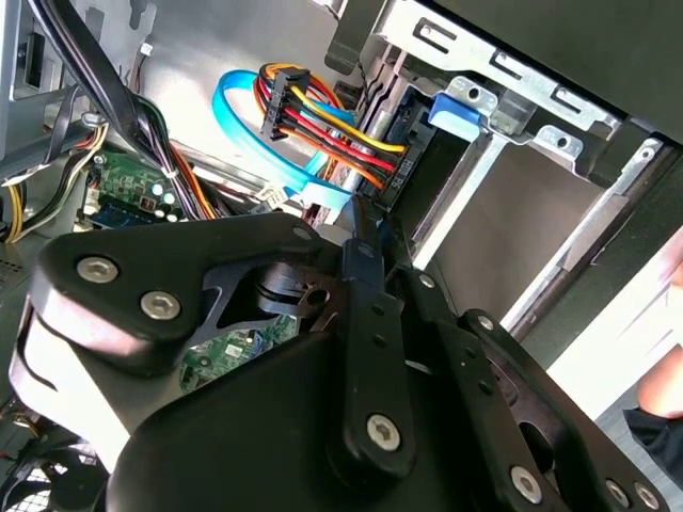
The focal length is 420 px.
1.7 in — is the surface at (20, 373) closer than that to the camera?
No
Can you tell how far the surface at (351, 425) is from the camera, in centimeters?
Its depth is about 6.3 cm.
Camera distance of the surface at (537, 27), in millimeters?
114 mm.
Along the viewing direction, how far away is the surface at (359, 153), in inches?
5.8 in from the camera.
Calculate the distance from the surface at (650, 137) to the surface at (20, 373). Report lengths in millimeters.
About 177 mm apart.
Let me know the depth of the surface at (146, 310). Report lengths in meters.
I'd say 0.068 m.
